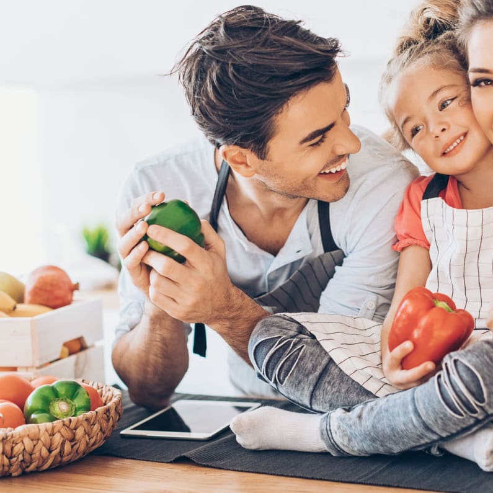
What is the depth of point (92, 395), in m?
1.245
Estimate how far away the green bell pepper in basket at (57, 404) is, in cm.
116.6
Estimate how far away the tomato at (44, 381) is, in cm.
127.8
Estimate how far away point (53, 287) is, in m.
1.576
